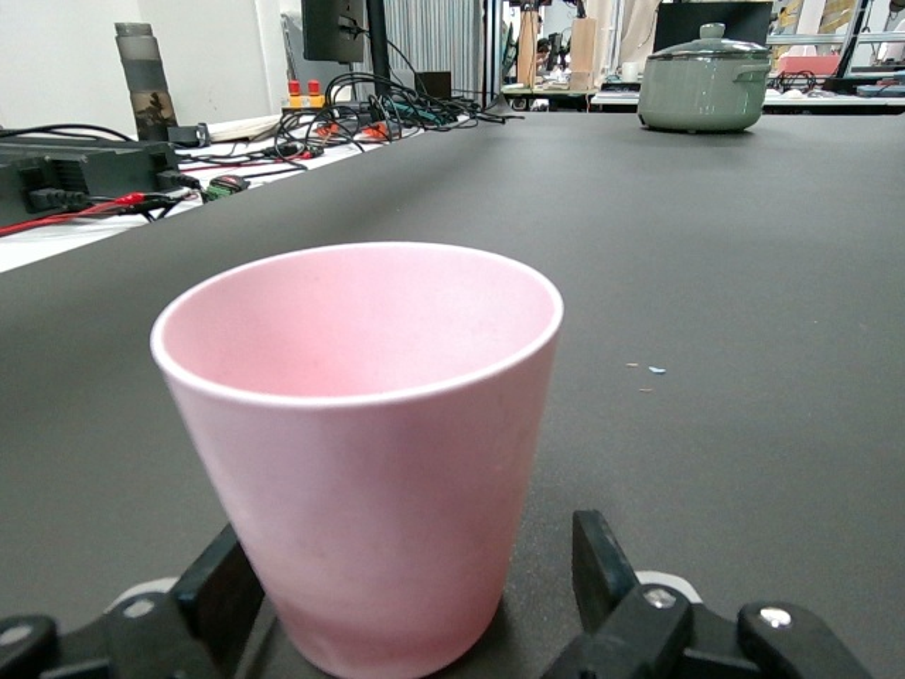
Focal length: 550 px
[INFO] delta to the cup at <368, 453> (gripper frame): 0.2 cm left, 5.5 cm up, 8.3 cm back.
